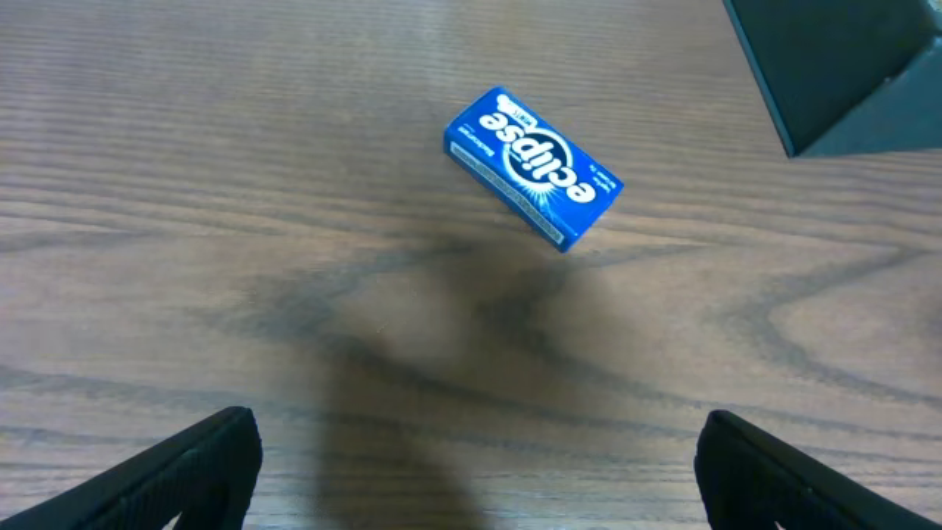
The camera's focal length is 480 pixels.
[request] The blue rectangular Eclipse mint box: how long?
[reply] ~7.7 centimeters
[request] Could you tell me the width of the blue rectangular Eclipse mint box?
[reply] ~3.9 centimeters
